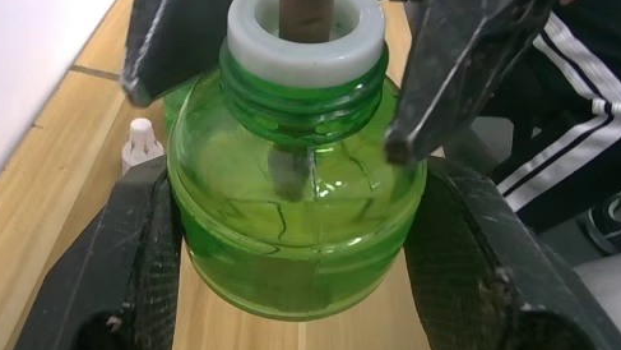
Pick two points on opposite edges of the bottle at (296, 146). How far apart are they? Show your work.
Actual size ≈ 3.3 cm
Edges: (171, 181), (387, 122)
Apparent size = sqrt((387 - 171)^2 + (181 - 122)^2) = 224 px
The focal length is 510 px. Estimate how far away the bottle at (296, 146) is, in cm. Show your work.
Depth = focal length * actual size / apparent size = 510 * 3.3 / 224 = 7.5 cm
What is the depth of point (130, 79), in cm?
7.6
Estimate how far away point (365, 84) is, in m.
0.063
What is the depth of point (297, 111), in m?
0.064
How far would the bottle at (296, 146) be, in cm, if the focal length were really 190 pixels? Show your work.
Depth = focal length * actual size / apparent size = 190 * 3.3 / 224 = 2.8 cm
